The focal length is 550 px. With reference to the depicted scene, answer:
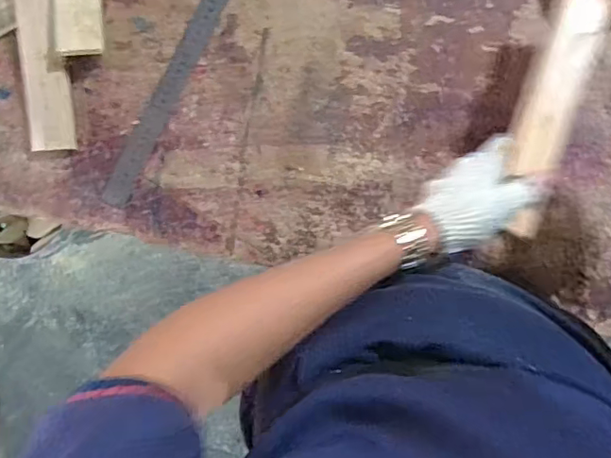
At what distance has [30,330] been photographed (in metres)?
1.431

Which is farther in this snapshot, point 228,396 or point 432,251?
point 432,251

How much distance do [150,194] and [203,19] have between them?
0.679 ft

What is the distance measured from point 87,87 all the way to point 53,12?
85mm

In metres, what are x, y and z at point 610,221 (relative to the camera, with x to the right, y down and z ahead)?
(0.323, -0.009, 0.593)

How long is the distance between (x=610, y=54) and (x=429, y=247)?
305 millimetres

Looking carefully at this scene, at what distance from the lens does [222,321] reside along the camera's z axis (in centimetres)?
43.3

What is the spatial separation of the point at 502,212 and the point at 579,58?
176mm

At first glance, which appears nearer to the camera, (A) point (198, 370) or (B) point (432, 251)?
(A) point (198, 370)

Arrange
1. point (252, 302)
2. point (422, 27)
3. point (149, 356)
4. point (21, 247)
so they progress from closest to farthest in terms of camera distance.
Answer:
point (149, 356) < point (252, 302) < point (422, 27) < point (21, 247)

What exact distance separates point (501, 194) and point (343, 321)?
18.9 centimetres

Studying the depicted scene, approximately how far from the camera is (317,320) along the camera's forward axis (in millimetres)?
453

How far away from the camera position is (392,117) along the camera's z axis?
603 millimetres

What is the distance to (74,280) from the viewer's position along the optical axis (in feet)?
4.548

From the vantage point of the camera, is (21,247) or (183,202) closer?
(183,202)

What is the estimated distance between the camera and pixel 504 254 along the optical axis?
1.997 feet

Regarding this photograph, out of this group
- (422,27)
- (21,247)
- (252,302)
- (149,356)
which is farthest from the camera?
(21,247)

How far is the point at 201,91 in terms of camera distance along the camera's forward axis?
2.017 ft

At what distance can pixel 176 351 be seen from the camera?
0.402m

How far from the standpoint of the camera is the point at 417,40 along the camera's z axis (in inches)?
23.17

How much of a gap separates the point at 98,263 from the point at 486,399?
1.232m

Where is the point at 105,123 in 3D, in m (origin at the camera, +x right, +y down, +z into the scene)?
(-0.233, -0.123, 0.626)

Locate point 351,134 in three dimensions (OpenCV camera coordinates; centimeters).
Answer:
(5.1, -10.5, 60.8)
